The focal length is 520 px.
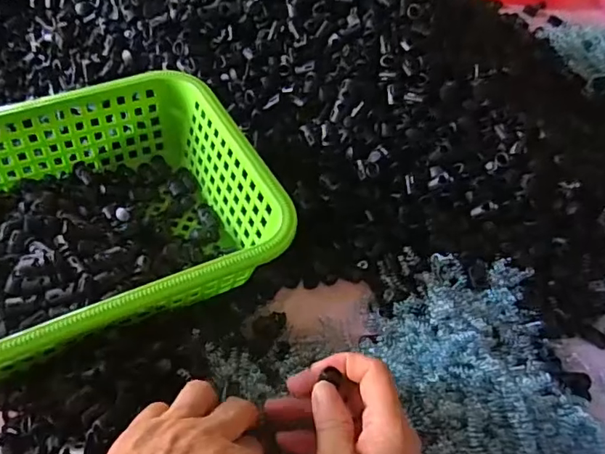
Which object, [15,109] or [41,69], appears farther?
[41,69]

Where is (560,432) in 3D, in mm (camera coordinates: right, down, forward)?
(178, 144, 373)

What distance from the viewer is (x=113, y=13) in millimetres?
493

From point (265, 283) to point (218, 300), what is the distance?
0.161ft

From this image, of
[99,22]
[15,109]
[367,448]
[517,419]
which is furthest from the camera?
[99,22]

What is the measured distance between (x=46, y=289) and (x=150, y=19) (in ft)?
0.930

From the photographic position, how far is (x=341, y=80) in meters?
0.459

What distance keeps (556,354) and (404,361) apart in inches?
5.40

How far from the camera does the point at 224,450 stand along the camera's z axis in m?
0.246

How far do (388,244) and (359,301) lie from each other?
0.183 ft

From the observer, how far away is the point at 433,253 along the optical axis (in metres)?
0.444

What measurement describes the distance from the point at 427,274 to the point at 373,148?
0.116m

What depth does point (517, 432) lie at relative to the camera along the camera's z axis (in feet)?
1.164

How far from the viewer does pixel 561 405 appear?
1.253ft

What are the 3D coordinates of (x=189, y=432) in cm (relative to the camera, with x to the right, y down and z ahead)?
(-5.7, 10.4, 25.2)

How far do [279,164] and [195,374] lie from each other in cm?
19.4

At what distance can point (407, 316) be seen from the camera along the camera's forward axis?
1.355 feet

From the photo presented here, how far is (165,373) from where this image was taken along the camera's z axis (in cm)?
33.1

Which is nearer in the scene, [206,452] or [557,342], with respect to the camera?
[206,452]

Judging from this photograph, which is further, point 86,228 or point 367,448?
point 86,228

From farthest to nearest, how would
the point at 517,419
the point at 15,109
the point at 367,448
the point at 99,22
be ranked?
the point at 99,22 > the point at 15,109 > the point at 517,419 > the point at 367,448

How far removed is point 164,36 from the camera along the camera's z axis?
48.0cm

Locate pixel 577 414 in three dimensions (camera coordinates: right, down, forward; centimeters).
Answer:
(19.3, 13.4, 38.0)
